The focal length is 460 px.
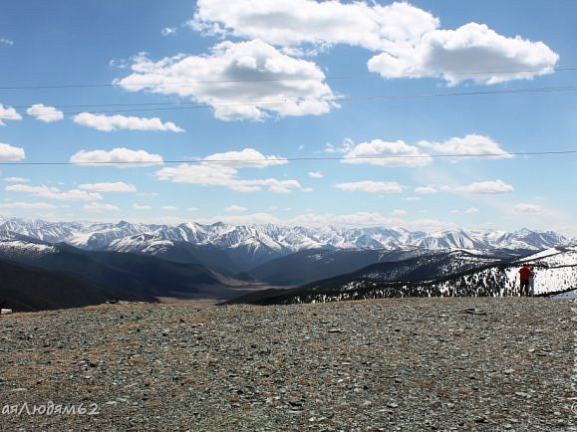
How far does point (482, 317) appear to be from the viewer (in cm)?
2769

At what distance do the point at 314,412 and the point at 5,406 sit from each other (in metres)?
11.5

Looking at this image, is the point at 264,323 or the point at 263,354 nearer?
the point at 263,354

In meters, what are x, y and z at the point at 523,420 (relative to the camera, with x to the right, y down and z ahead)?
(7.31, 6.39, 14.38)

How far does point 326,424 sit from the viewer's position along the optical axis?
47.1 ft

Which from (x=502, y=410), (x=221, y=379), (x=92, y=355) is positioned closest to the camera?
(x=502, y=410)

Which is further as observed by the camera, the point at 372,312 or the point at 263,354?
the point at 372,312

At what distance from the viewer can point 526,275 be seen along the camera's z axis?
38911 mm

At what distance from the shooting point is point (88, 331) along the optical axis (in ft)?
86.9

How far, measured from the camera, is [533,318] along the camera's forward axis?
88.4ft

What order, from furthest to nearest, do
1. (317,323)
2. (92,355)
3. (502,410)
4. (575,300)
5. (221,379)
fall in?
(575,300)
(317,323)
(92,355)
(221,379)
(502,410)

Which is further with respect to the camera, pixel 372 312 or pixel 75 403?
pixel 372 312

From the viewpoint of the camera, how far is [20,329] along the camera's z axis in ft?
91.9

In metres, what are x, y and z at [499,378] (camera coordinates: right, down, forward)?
(8.04, 6.23, 17.58)

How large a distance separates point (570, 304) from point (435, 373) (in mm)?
19081

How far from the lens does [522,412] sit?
14.9 m

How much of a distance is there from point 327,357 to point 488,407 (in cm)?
705

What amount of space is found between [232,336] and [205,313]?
7.29m

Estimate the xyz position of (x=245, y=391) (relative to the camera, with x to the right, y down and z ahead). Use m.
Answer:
(-1.62, 6.63, 17.08)

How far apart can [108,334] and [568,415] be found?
71.9 ft

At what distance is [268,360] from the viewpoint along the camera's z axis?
20243mm

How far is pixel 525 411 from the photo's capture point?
1496cm

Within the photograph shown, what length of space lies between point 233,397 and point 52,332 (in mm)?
15838
